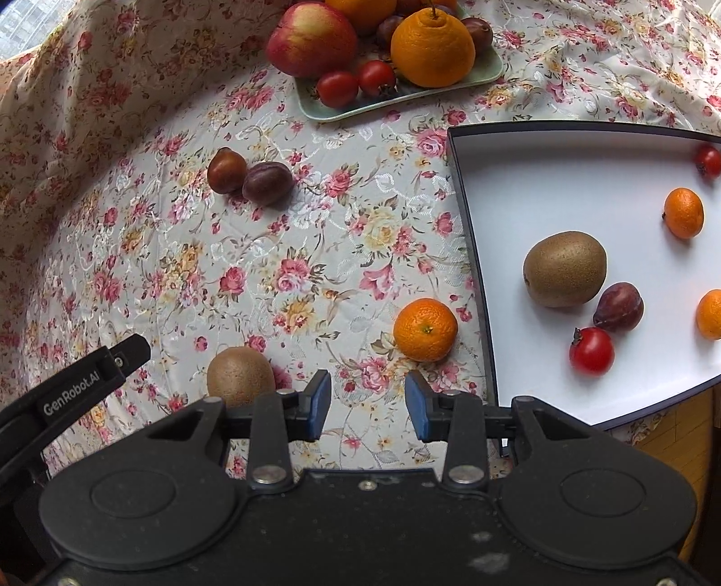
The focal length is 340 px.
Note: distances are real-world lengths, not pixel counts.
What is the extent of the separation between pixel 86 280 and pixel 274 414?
1.243 feet

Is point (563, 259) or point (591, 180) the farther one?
point (591, 180)

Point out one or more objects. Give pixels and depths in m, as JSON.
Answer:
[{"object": "tabletop", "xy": [135, 253], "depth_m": 0.277}, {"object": "kiwi", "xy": [240, 375], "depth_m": 0.207}, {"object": "box", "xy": [471, 253], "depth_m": 0.196}, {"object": "mandarin", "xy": [425, 329], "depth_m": 0.201}]

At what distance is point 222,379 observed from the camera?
20.6 centimetres

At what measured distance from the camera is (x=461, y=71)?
0.704ft

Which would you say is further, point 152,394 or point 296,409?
point 152,394

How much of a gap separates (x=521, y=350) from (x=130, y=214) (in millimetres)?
387

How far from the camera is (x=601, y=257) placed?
172 mm

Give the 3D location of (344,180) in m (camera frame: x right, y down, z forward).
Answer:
(-0.020, -0.089, 0.249)

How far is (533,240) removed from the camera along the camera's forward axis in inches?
8.67

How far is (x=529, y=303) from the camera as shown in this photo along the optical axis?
0.218 m

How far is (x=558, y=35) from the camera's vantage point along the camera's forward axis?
0.232m

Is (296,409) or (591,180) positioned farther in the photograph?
(591,180)

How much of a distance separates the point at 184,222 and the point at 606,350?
14.02 inches

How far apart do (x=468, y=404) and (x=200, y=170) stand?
0.304 meters

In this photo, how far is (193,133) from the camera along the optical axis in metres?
0.281

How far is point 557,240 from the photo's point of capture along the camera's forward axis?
18.3 cm

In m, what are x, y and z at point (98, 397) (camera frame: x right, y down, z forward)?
(-0.106, 0.040, 0.095)
